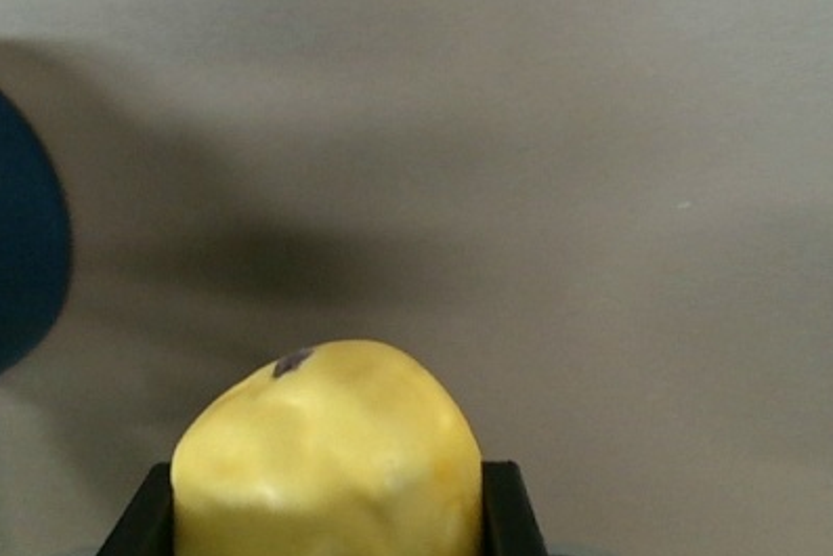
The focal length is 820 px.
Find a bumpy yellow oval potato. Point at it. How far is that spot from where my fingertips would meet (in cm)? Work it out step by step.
Where the fingertips would meet: at (335, 498), depth ≈ 16.4 cm
Bumpy yellow oval potato: at (326, 481), depth ≈ 12.5 cm
Forward = object depth - fingertip depth = 12.5 - 16.4 = -3.9 cm
Right of the fingertips ≈ 0.1 cm
Down from the fingertips ≈ -1.7 cm
Distance = √(forward² + right² + down²) = √((-3.9)² + 0.1² + (-1.7)²) = 4.3 cm
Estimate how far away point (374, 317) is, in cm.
32.2
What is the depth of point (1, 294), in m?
0.311
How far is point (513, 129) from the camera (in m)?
0.288
